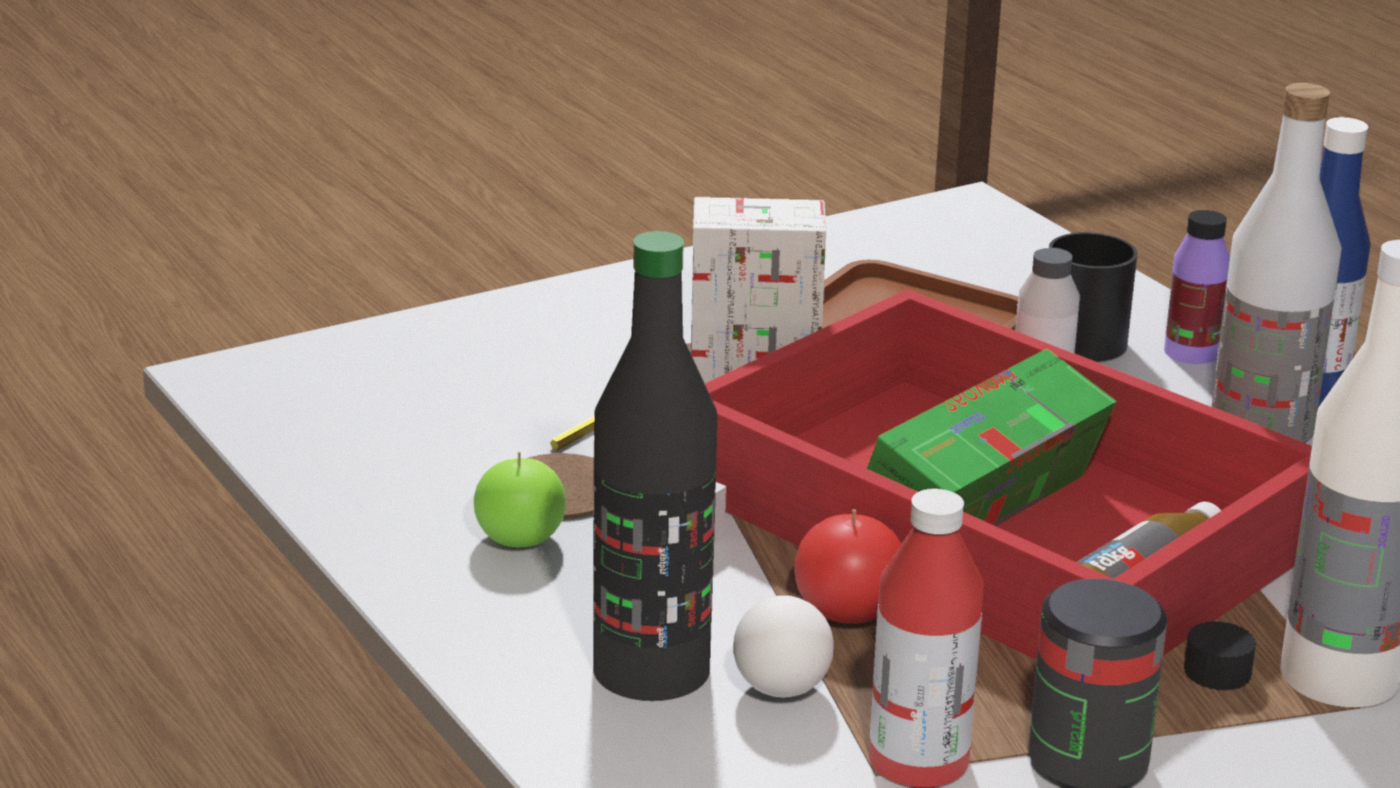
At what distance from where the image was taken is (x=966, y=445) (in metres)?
1.79

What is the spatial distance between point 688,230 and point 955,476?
6.977 ft

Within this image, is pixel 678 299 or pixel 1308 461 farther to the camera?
pixel 1308 461

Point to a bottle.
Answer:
(1198, 290)

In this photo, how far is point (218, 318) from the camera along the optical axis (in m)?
3.56

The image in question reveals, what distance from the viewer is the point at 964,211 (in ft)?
7.77

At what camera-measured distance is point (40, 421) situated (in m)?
3.28

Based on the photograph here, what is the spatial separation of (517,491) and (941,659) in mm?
378

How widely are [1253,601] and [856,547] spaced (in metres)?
0.29

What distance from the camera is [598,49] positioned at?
14.937 ft

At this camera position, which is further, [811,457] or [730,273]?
[730,273]

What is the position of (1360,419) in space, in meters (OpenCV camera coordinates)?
(0.400, 0.015, 1.581)

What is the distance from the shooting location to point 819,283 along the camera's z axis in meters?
1.95

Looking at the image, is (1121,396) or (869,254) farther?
(869,254)

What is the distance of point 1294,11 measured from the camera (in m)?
4.82

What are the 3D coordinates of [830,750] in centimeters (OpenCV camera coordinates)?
(8.0, 22.0, 160.8)

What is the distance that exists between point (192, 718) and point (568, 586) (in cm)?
105.1

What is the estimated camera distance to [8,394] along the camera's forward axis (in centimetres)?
334.4
